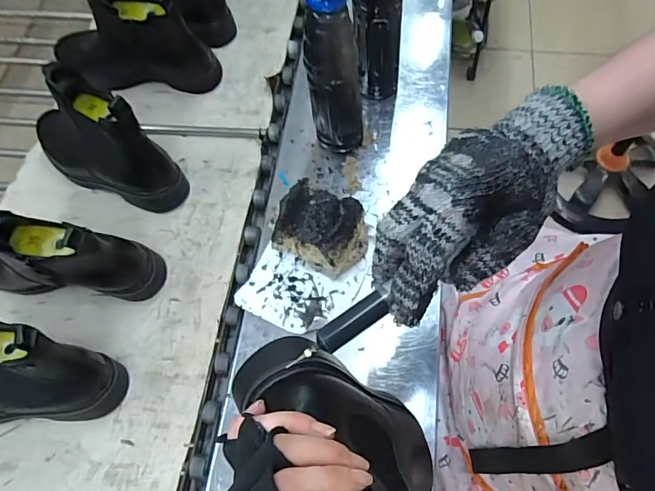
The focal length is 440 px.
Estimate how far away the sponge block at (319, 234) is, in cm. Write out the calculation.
Edge pixels: (277, 213), (367, 248)
Real size ≈ 11.2 cm
Size in the image = √((367 - 277)² + (248 - 213)²) = 97 px
Depth = focal length × real size / size in the image = 440 × 11.2 / 97 = 50.8 cm
